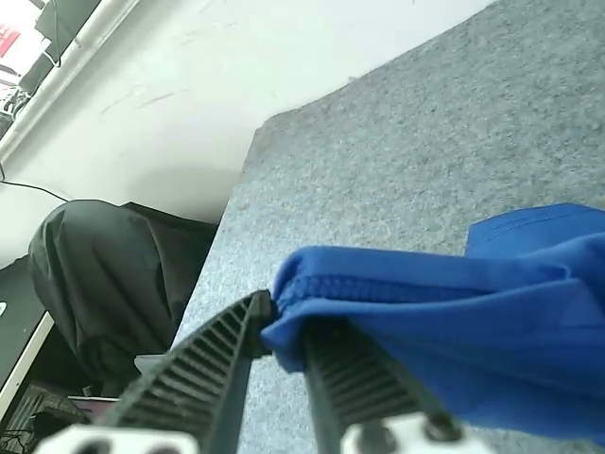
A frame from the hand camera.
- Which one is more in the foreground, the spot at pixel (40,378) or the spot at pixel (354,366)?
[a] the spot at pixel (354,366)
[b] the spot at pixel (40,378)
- [a] the spot at pixel (354,366)
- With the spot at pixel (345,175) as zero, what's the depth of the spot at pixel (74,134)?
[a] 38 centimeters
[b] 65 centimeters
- [a] 38 centimeters
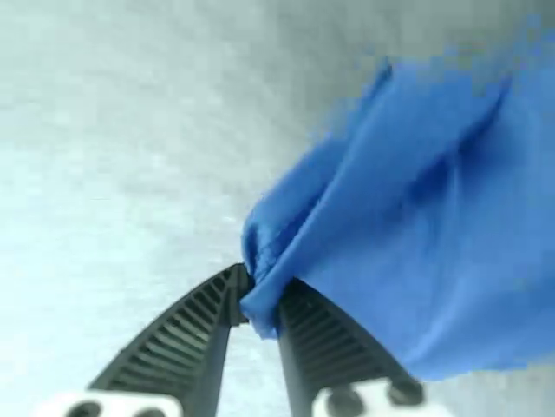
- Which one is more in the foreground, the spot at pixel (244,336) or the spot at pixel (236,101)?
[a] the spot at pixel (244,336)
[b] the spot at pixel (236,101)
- [b] the spot at pixel (236,101)
